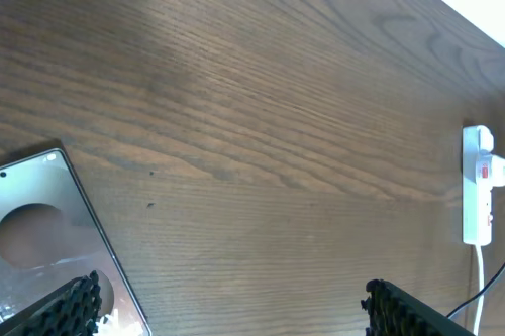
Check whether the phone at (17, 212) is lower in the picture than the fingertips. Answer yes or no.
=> no
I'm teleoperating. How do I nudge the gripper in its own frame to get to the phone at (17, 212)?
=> left 0.147m, down 0.040m, forward 0.113m
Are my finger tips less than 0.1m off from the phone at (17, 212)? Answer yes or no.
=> no
